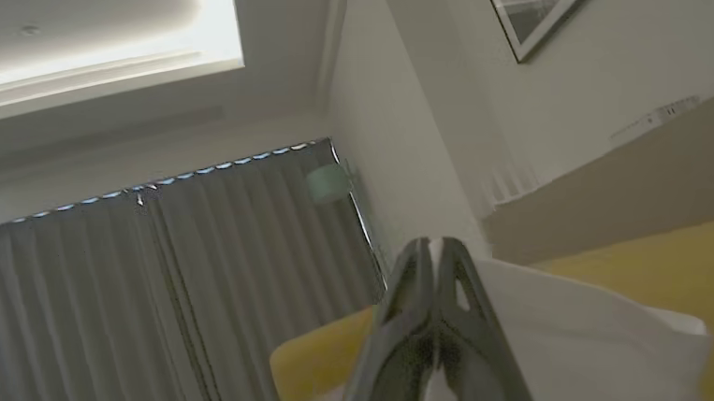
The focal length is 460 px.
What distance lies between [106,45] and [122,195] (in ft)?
3.937

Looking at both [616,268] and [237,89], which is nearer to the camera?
[616,268]

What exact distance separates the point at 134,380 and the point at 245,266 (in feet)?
3.325

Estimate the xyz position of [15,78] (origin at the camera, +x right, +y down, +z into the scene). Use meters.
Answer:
(-1.856, -0.666, 2.779)

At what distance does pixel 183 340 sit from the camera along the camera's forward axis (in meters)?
3.324

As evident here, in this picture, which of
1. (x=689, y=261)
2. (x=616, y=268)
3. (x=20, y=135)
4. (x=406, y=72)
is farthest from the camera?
(x=20, y=135)

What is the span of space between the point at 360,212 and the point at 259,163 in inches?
34.57

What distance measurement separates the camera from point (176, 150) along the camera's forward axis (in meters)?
3.627

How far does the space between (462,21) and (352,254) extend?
2.171m

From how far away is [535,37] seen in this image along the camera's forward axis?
58.64 inches

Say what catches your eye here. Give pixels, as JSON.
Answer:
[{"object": "white pillow", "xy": [580, 380]}]

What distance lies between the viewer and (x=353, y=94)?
287.4cm

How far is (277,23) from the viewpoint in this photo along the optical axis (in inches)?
106.45

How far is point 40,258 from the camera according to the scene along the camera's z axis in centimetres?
336.7

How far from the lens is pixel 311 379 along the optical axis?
2562 millimetres

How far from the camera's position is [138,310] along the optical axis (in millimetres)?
3356

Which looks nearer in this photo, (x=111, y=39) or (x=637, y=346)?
(x=637, y=346)

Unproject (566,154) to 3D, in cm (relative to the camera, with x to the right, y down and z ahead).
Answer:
(74.9, -16.7, 154.9)
